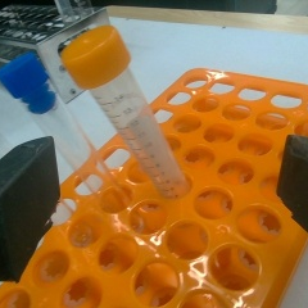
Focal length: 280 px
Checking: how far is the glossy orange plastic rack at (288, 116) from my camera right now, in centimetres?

The camera is 16.5 centimetres from the glossy orange plastic rack at (288, 116).

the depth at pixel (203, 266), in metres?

Around 0.113 metres.

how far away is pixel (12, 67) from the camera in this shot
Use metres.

It's about 0.100 metres away.

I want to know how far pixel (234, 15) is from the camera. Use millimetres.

It's roughly 465 millimetres from the lens.

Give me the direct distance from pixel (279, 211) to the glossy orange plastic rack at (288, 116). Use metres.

Just about 0.068 metres.

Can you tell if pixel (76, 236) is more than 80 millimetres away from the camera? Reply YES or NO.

YES

